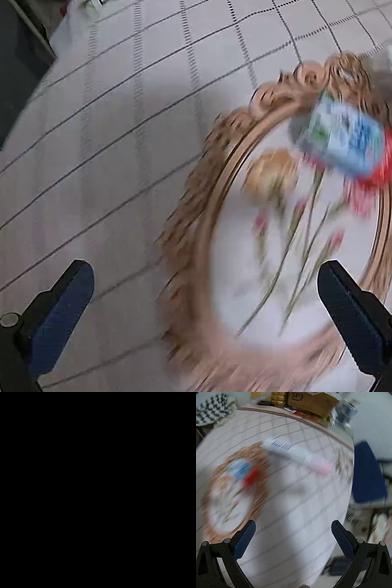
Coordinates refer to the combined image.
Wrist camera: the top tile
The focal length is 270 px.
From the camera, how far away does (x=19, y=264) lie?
225 millimetres

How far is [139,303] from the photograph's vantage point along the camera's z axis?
0.217m

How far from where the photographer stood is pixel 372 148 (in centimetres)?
21.4

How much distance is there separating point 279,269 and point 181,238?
0.288 feet

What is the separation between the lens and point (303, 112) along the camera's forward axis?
9.52 inches

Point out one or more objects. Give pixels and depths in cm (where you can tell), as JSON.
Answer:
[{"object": "tabletop", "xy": [121, 156], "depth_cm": 24.0}, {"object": "round gold flower ring", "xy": [197, 219]}]

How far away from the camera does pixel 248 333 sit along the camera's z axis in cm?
21.0

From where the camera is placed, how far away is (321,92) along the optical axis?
0.803ft

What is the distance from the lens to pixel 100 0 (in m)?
0.524

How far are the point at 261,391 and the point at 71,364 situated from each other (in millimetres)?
180

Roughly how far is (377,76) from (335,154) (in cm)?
13.5

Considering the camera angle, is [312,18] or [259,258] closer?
[259,258]

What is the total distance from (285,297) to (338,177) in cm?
12.0

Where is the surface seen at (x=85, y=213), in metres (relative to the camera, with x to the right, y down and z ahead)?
(-0.100, 0.016, 0.232)

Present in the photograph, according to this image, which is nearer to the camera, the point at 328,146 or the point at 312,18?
the point at 328,146

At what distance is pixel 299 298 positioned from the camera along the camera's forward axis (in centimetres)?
21.3

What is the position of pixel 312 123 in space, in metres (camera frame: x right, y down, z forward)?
(0.108, -0.068, 0.232)
